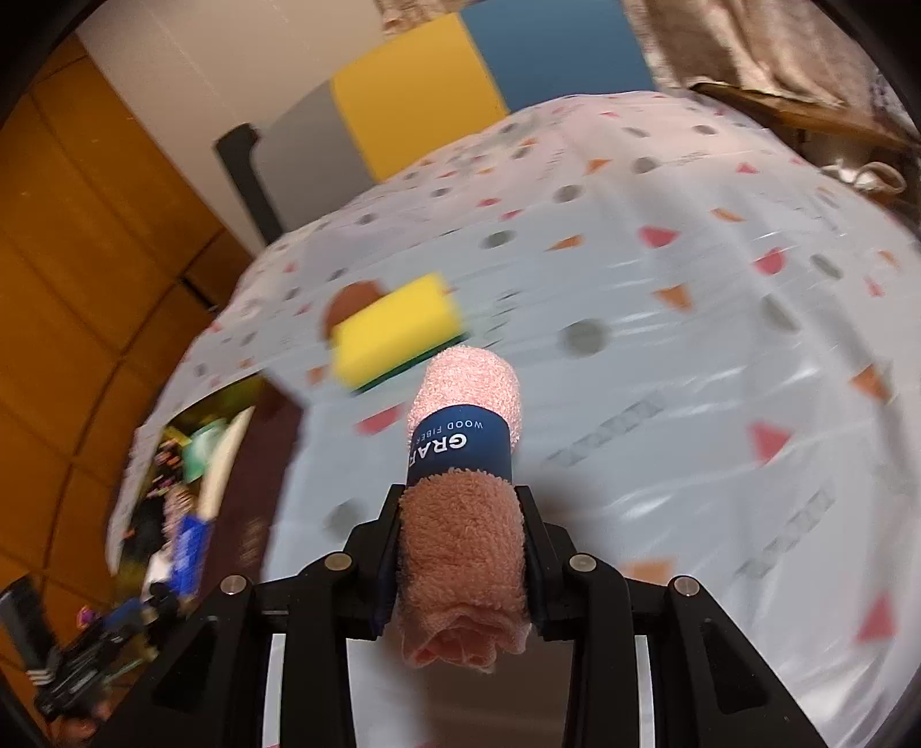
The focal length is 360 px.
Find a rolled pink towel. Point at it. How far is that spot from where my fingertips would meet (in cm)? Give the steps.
Where the fingertips would meet: at (461, 499), depth ≈ 12.9 cm
Rolled pink towel: at (467, 461), depth ≈ 9.9 cm
Ahead = object depth − fingertip depth = 9.9 − 12.9 = -3.0 cm
Right of the fingertips ≈ 0.1 cm
Down from the fingertips ≈ -2.0 cm
Straight-line distance = √(ahead² + right² + down²) = √((-3.0)² + 0.1² + (-2.0)²) = 3.6 cm
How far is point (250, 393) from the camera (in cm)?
29.3
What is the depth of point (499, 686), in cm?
12.4
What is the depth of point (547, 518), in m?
0.167
